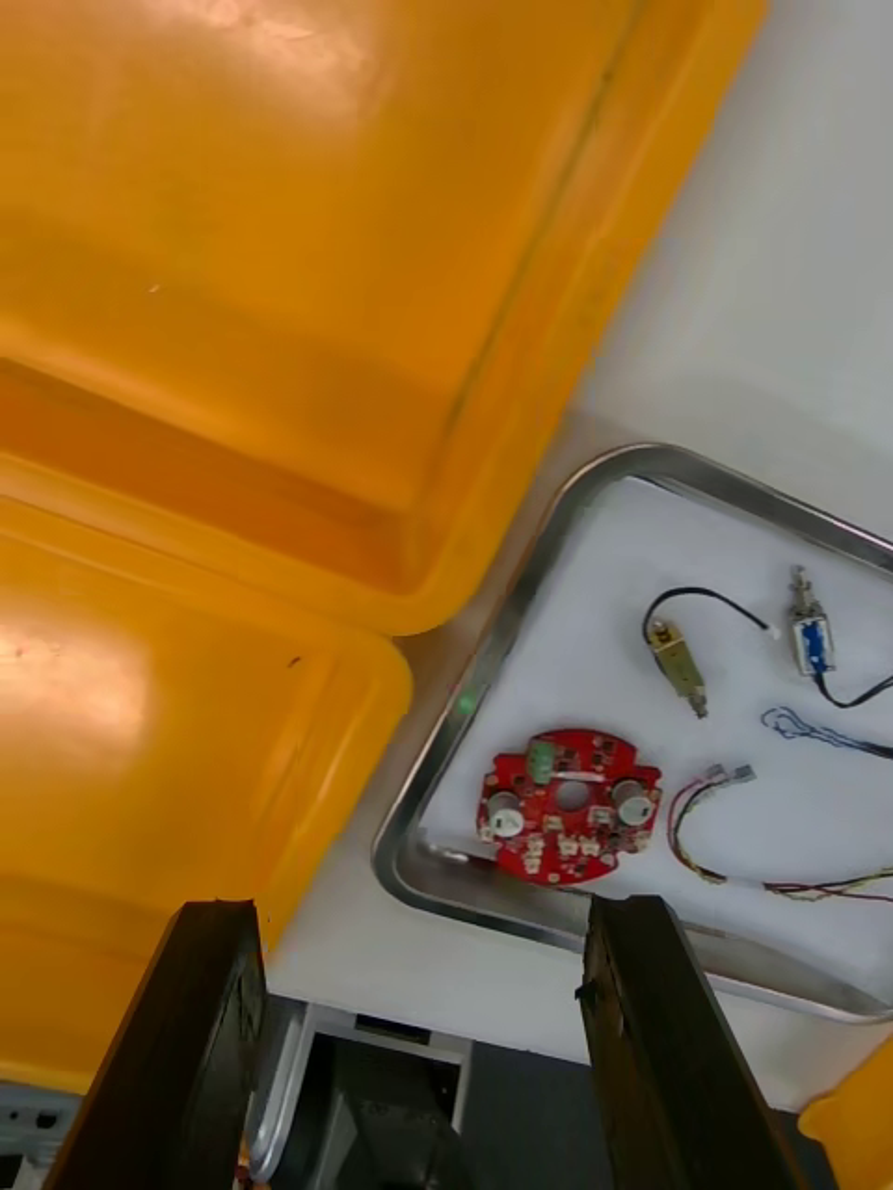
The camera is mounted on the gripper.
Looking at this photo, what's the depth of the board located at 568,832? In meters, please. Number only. 0.372
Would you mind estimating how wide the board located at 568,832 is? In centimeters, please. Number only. 8.6
